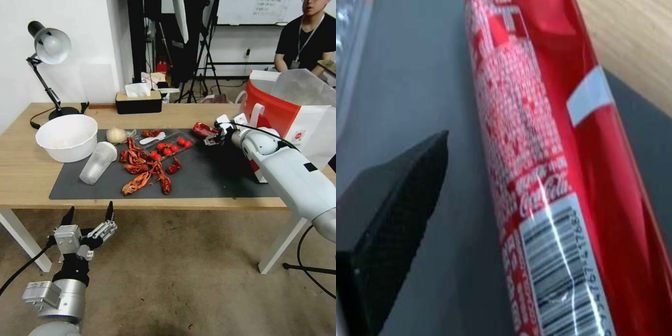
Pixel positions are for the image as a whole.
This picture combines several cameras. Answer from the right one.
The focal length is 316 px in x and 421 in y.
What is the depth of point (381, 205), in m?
0.081
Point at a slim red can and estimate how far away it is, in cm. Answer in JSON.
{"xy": [551, 154], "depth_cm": 10.5}
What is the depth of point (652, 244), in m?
0.100
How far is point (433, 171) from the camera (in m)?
0.109
